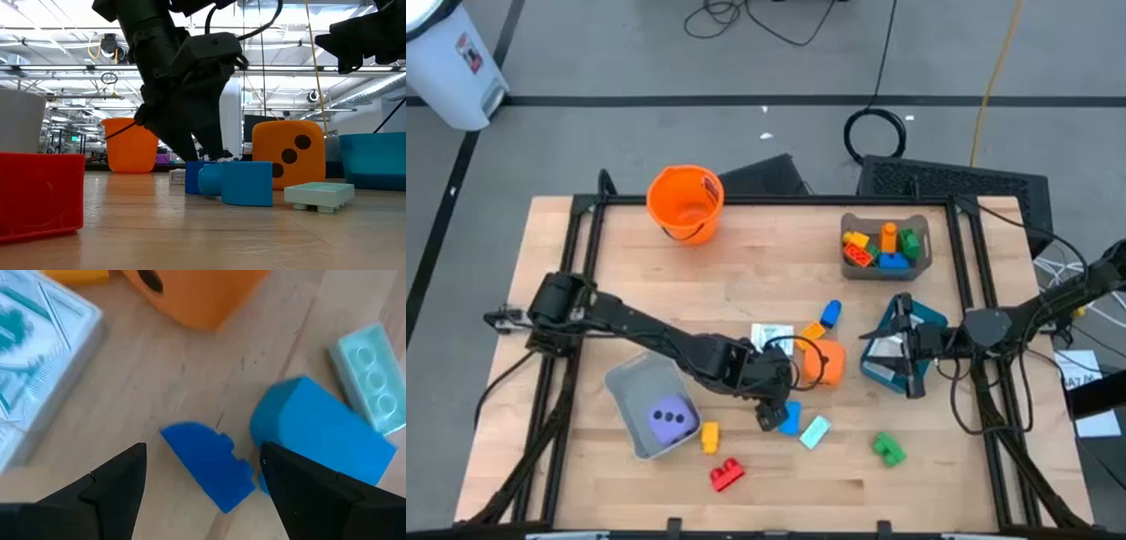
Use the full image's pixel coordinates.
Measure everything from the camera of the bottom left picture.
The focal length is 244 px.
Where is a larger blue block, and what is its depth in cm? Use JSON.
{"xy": [320, 432], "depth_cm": 11.8}
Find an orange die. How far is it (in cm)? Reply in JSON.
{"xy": [195, 292], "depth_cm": 10.1}
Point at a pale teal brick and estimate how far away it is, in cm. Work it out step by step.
Location: (371, 377)
Opposite edges: (351, 333), (394, 431)
Span in pixels = sqrt((394 - 351)**2 + (431 - 333)**2) = 107 px
Physical span ~ 6.5 cm
Distance = focal length * physical span / span in pixels = 244 * 6.5 / 107 = 14.8 cm
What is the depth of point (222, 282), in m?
0.09
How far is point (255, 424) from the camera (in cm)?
14.0
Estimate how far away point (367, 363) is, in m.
0.15
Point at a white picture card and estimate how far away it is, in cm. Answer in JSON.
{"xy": [4, 368], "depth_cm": 11.1}
